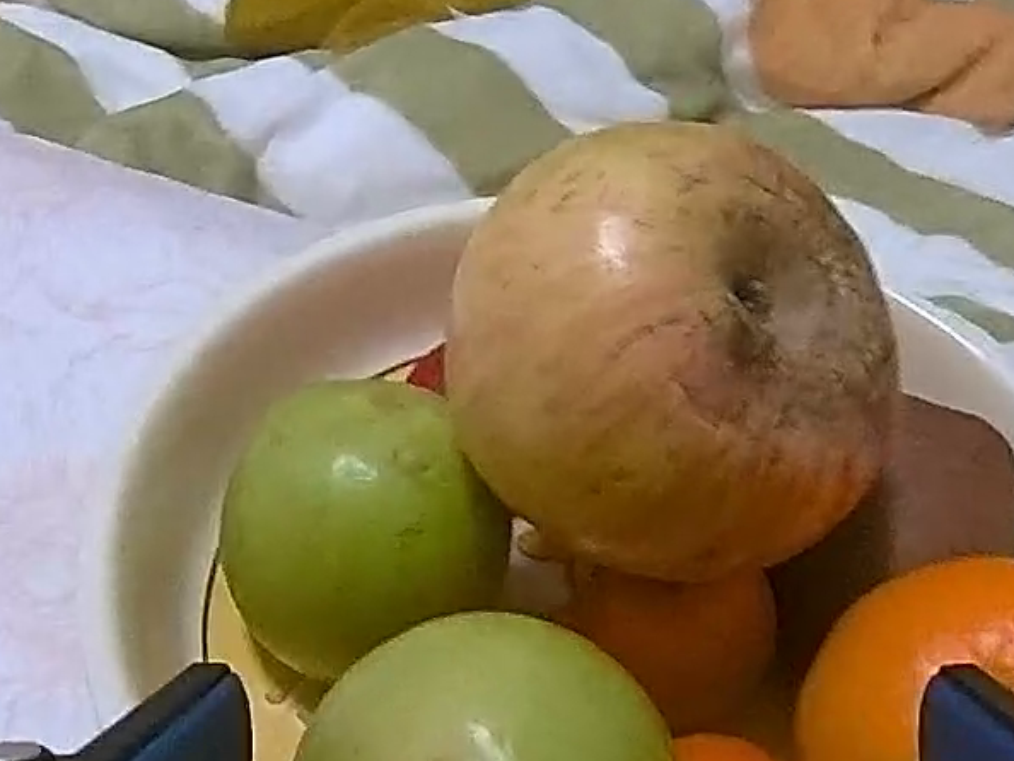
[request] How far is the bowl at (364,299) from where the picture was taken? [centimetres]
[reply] 27.2 cm
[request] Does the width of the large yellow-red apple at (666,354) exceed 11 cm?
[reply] no
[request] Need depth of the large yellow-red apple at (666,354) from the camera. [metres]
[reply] 0.178 m
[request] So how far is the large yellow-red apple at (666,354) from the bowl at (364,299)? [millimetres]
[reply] 112 mm
